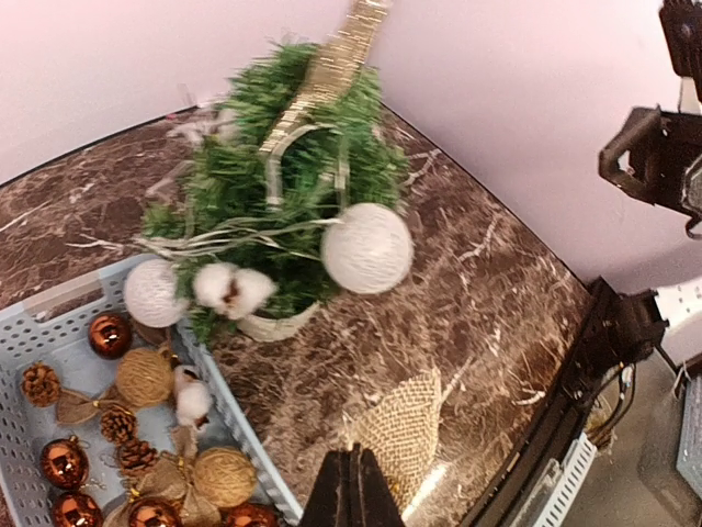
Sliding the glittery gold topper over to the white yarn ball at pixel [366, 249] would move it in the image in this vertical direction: down.
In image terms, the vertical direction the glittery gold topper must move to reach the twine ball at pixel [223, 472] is down.
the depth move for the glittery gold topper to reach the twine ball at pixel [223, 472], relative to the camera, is farther
